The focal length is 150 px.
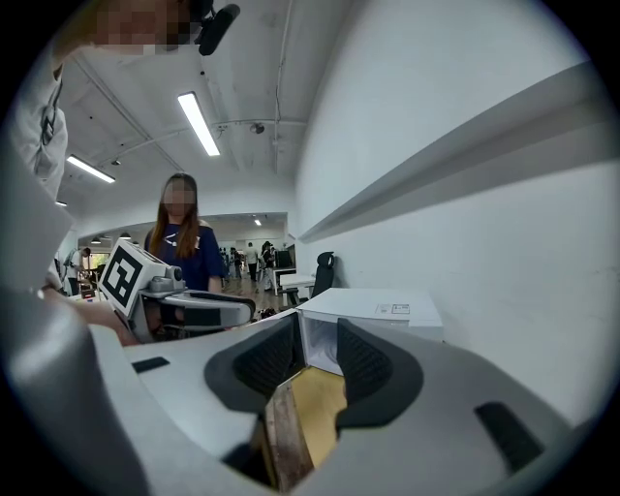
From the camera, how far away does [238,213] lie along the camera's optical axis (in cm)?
311.7

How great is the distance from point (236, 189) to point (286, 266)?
2.630 m

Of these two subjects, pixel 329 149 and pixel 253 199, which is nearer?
pixel 329 149

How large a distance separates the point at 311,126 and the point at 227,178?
8.177 feet

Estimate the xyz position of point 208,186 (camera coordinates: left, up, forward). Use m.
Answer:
(2.494, 1.481, 2.946)

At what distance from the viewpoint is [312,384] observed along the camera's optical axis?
0.393m

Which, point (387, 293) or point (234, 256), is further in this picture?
point (234, 256)

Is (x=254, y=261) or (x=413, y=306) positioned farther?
(x=254, y=261)

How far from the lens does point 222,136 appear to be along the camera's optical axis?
78.25 inches

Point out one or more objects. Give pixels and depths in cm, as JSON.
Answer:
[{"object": "microwave", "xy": [368, 310], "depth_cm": 39.9}]

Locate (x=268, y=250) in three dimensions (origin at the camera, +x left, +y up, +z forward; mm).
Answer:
(1359, -74, 4447)

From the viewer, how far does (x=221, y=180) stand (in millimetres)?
3027

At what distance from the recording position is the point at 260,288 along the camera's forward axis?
15.001ft

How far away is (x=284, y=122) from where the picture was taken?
178.7cm

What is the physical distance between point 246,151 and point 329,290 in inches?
128.04

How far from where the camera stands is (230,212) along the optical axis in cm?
306.2

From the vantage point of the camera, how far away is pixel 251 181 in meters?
3.212

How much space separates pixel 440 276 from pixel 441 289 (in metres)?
0.054
